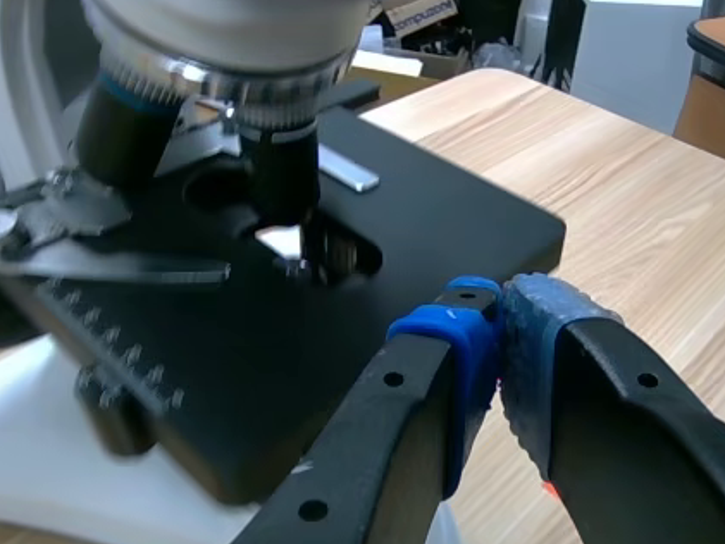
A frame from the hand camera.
Verify: the black stage at column 405, row 233 has smaller depth from the camera than pixel column 496, row 55.
Yes

Verify: the objective lens at column 279, row 173 has smaller depth from the camera than pixel column 515, row 405.
No

Verify: pixel column 713, row 117 has smaller depth from the camera than pixel column 500, row 202.
No

Verify: pixel column 477, row 353 has smaller depth from the camera than pixel column 560, row 238.
Yes

